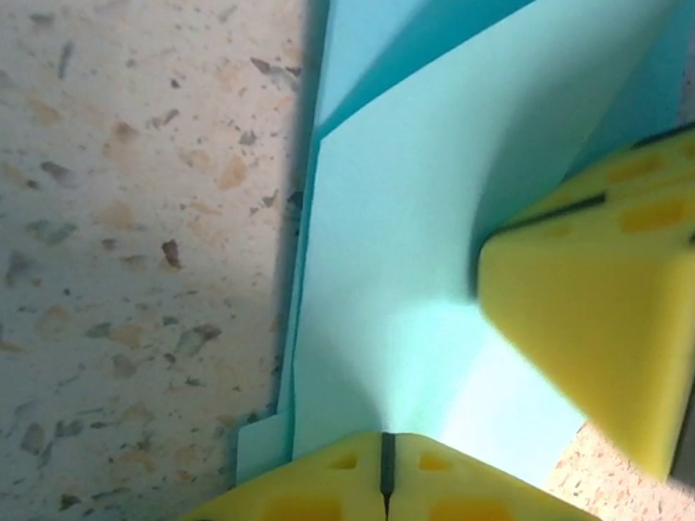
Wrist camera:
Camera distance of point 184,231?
roughly 0.068 m
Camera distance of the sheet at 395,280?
roughly 0.085 m
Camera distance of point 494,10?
roughly 0.084 m
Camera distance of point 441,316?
roughly 0.093 m
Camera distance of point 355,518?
roughly 0.064 m
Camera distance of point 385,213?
roughly 0.081 m
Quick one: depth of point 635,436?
roughly 0.071 m
